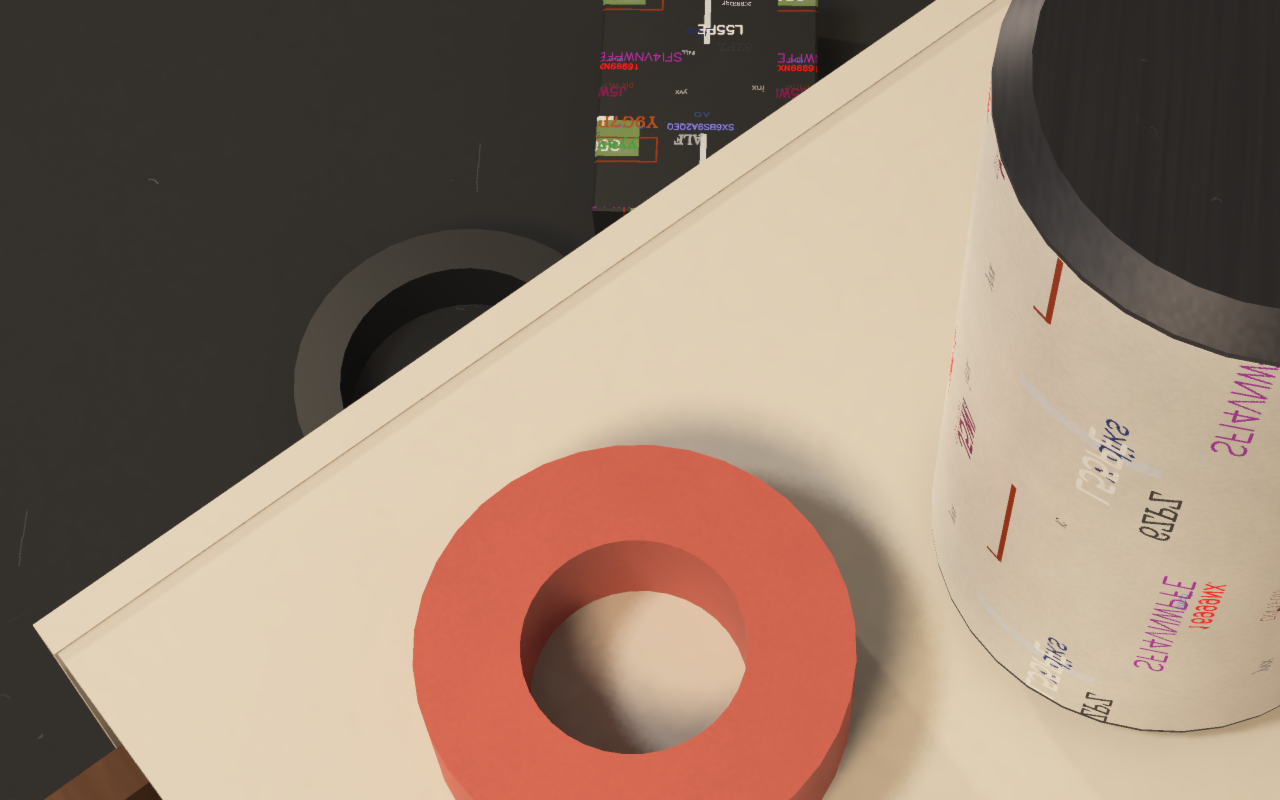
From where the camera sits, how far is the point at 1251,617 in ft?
1.09

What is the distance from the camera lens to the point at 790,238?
0.42 metres

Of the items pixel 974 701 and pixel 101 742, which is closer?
pixel 974 701

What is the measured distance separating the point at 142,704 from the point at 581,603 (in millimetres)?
66

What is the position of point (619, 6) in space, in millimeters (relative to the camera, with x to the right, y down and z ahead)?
(-7, -131, 868)

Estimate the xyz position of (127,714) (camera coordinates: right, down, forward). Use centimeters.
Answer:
(-7.5, 4.6, 38.4)

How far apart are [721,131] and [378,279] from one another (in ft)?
0.40

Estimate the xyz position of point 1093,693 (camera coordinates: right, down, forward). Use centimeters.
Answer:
(6.3, 4.1, 36.5)

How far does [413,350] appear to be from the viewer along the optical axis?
2.779ft

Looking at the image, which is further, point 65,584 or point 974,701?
point 65,584

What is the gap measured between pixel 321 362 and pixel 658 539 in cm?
45.9

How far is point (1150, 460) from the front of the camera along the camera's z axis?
0.979 ft

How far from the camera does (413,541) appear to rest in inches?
15.54

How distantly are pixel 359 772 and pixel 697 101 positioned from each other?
49.9cm

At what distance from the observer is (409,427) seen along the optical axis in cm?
40.3

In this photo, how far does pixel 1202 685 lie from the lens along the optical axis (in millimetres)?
354

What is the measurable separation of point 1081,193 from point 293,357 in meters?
0.59

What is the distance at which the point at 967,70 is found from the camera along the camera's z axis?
42.8 centimetres

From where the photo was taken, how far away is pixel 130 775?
41.2cm

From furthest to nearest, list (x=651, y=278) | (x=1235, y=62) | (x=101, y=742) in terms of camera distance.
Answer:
(x=101, y=742) → (x=651, y=278) → (x=1235, y=62)

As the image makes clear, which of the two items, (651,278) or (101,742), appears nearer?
(651,278)

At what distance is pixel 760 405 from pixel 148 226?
50.7 centimetres

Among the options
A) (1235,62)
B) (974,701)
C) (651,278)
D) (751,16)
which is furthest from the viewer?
(751,16)
